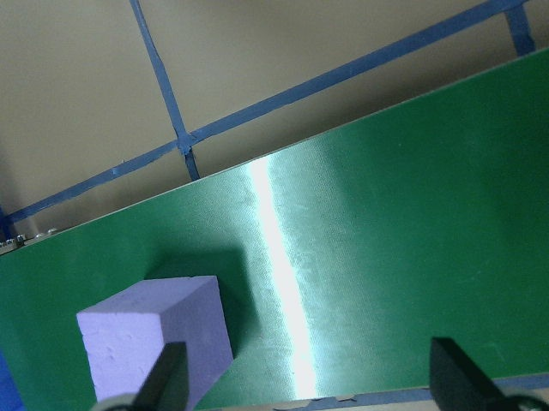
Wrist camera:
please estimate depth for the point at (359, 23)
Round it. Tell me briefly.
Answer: Its depth is about 26 cm.
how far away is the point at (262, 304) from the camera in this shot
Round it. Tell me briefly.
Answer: It's about 24 cm away.
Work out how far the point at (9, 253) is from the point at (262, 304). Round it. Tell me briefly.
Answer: 22 cm or so.
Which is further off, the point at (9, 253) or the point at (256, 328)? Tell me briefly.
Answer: The point at (9, 253), it's more distant.
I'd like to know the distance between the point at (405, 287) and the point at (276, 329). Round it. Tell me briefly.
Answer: Approximately 8 cm.
